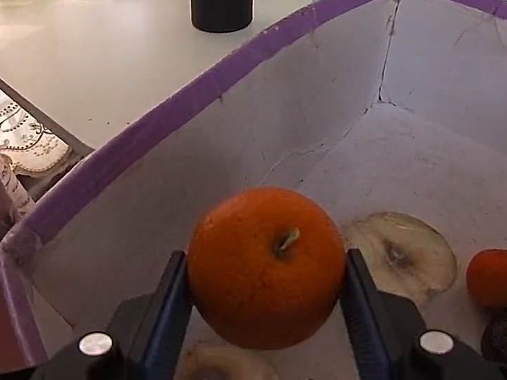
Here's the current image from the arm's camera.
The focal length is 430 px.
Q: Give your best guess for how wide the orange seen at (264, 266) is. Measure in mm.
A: Approx. 39 mm
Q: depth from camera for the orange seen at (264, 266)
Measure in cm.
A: Approx. 9.9 cm
